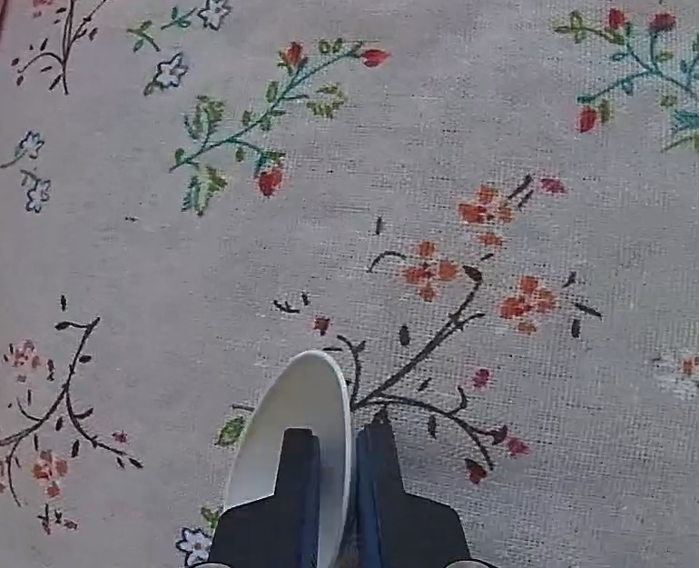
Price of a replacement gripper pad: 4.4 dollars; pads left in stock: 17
Judge whether the white plastic spoon at [301, 407] lies more than 9 centimetres away from the camera. Yes or no? Yes
How far is the white plastic spoon at [301, 407] located from pixel [644, 183]? Roughly is fine. Don't use digits. Seven centimetres
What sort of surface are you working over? A light-coloured cloth
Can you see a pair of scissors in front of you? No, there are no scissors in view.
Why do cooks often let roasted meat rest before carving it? Resting helps the meat keep more of its juices when it is cut.
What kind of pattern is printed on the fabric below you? It has a floral pattern of branches, leaves and small flowers.
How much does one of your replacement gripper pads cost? A replacement gripper pad costs 4.4 dollars.
